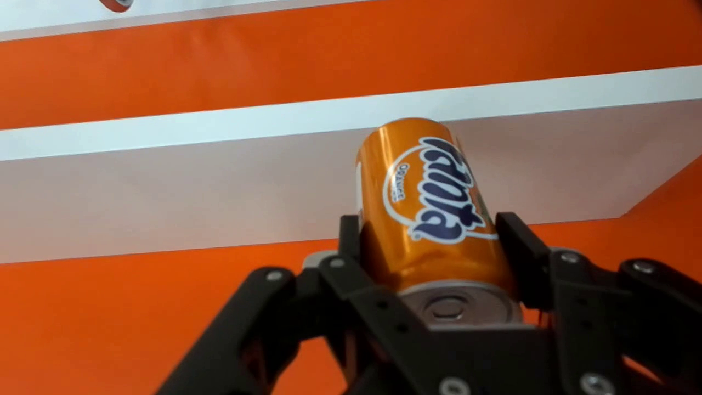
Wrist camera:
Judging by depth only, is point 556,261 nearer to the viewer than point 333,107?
Yes.
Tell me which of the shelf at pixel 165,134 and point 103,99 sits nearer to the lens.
The nearer one is the shelf at pixel 165,134.
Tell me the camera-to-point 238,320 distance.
I'd say 9.7 cm.
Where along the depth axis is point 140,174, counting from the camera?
Its depth is about 29.6 cm.
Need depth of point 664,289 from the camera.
The camera is 10.7 cm from point 664,289.
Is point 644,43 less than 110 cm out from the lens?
Yes.
